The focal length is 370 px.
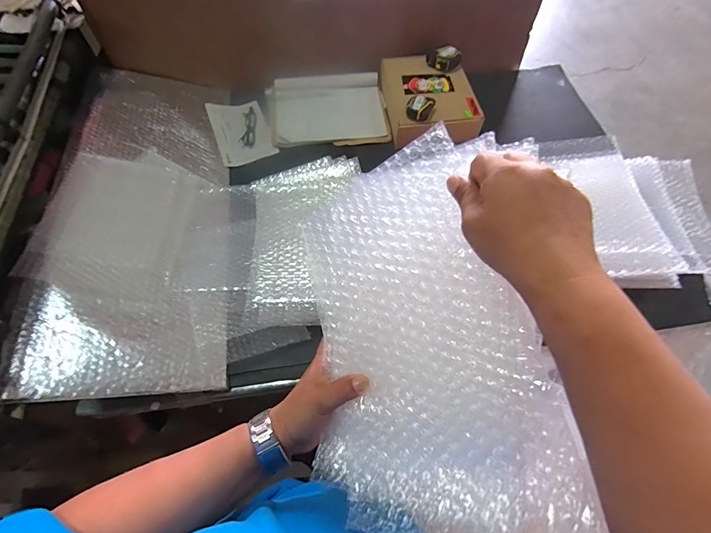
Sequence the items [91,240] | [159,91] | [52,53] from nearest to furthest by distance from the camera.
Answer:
1. [91,240]
2. [52,53]
3. [159,91]

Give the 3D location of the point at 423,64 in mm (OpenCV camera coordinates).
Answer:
(177, -524, 970)

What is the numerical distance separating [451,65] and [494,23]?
0.152 meters

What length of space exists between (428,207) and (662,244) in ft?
2.005

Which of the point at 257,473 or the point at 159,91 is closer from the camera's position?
the point at 257,473

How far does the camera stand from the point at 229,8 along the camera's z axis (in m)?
0.907

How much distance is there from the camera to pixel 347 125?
3.090ft

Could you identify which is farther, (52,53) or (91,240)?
(52,53)

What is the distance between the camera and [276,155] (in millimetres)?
935

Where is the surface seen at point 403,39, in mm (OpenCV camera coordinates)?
(124, -581, 958)

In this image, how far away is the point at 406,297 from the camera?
33.1cm

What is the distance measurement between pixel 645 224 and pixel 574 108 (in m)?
0.450

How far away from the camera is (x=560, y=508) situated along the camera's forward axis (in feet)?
0.770

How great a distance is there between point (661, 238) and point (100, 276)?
0.995 meters

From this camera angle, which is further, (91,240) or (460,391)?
(91,240)

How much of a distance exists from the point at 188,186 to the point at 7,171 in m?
0.285

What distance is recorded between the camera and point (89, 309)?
620 millimetres

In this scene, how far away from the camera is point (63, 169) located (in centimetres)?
75.2

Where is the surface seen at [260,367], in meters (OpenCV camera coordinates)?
(-0.166, 0.176, 0.654)

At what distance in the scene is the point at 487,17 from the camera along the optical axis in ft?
3.075

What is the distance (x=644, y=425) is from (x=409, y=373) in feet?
0.549

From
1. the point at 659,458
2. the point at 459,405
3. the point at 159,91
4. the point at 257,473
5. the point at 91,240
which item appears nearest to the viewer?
the point at 659,458

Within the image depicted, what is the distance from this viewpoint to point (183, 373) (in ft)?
2.059
